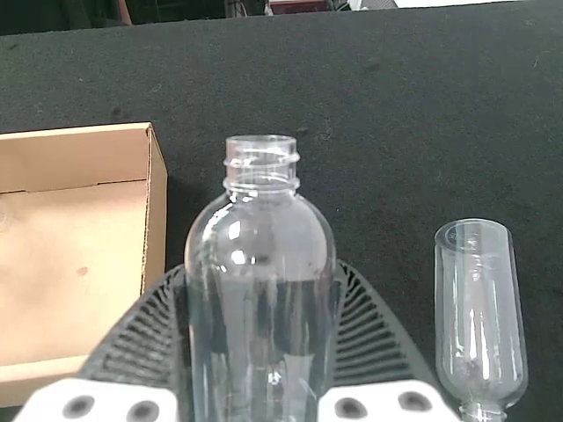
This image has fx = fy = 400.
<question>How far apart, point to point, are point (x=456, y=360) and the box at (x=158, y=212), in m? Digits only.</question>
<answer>0.178</answer>
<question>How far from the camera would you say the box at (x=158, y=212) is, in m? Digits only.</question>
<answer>0.242</answer>
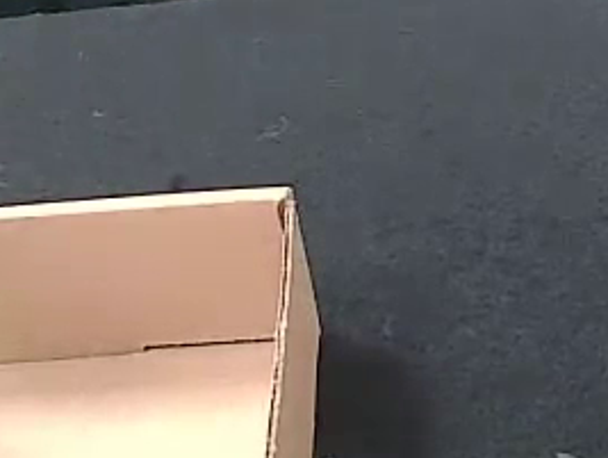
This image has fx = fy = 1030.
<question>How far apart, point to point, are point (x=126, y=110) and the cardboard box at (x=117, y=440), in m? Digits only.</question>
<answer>0.161</answer>
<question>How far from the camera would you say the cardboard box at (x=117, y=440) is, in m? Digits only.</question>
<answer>0.275</answer>
